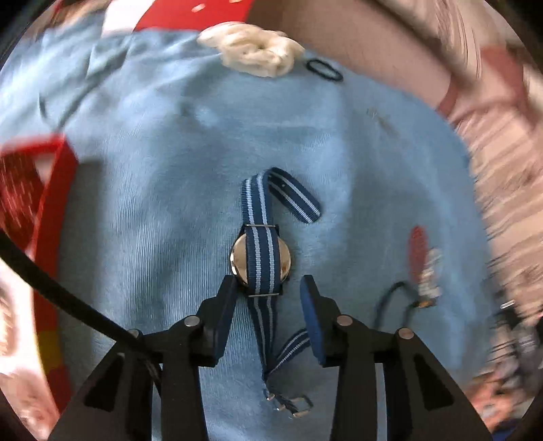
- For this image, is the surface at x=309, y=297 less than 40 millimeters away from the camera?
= No.
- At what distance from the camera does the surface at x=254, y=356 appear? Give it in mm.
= 113
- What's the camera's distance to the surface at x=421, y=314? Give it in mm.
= 173
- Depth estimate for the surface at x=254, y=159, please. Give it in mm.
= 151
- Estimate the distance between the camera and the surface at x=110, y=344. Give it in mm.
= 83
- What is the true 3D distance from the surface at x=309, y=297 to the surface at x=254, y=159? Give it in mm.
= 105
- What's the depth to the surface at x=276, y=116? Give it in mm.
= 173
